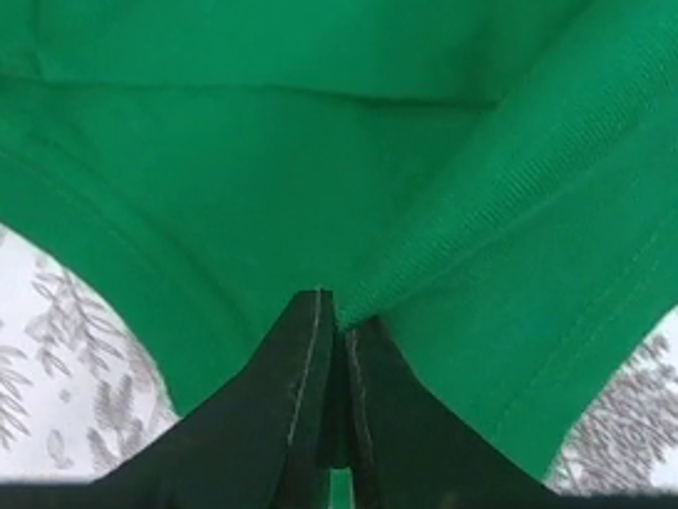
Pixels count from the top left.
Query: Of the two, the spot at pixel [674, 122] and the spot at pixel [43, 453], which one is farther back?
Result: the spot at pixel [43, 453]
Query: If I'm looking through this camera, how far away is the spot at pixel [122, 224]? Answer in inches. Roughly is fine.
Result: 9 inches
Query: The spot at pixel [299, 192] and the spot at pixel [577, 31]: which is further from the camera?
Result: the spot at pixel [299, 192]
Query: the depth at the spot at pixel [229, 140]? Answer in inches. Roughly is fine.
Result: 8 inches
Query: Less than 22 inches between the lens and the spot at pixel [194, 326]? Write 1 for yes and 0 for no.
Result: 1
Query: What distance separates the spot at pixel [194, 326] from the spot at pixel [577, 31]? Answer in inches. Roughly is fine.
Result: 5 inches
